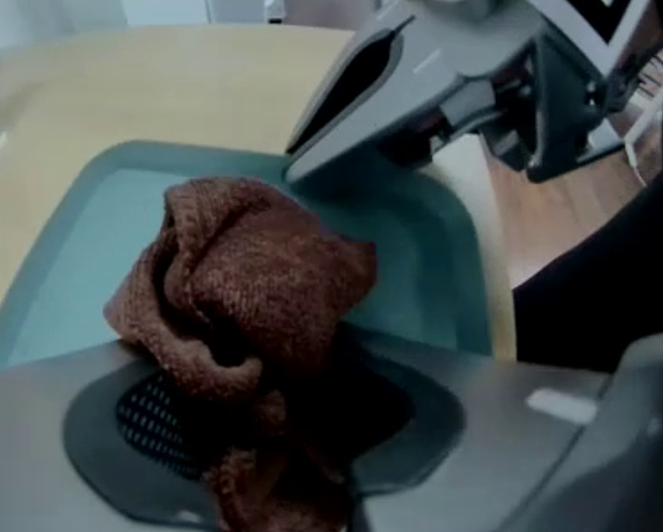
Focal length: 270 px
Relative to the camera, pixel 402,284 is deeper than pixel 238,323 by 3 inches.
Along the camera's viewing axis, the tray near 72,260 is 5 inches out.
The real-world distance between pixel 363,246 and the tray near 72,260 is approximately 6 inches.
The distance between the camera and the cloth near 247,275 comes out to 3 inches.
The picture puts pixel 386,278 at a depth of 6 inches.
